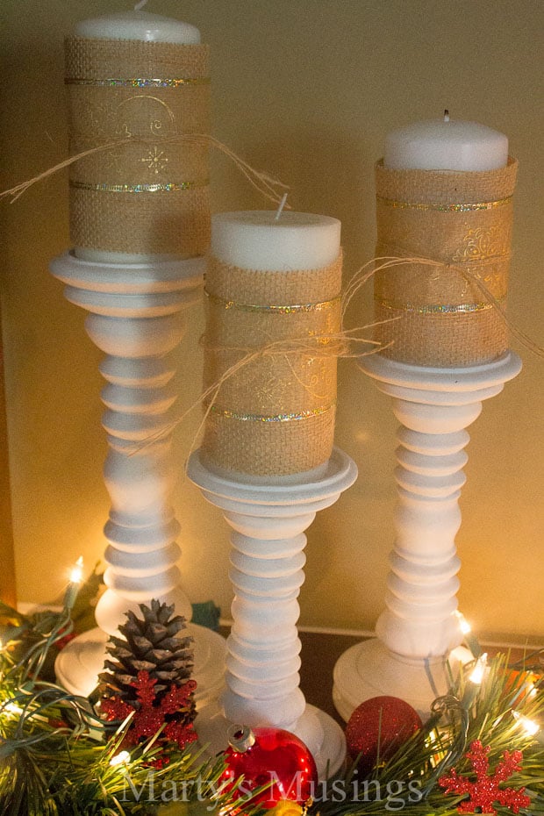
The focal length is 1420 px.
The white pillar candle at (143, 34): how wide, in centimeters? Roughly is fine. 7
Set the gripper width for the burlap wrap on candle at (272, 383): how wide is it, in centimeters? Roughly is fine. 7
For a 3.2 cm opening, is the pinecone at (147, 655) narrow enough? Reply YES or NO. NO.
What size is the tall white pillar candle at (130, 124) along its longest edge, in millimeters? 151
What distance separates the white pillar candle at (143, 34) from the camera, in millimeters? 835
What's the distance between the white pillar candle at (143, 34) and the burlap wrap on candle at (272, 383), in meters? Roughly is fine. 0.22
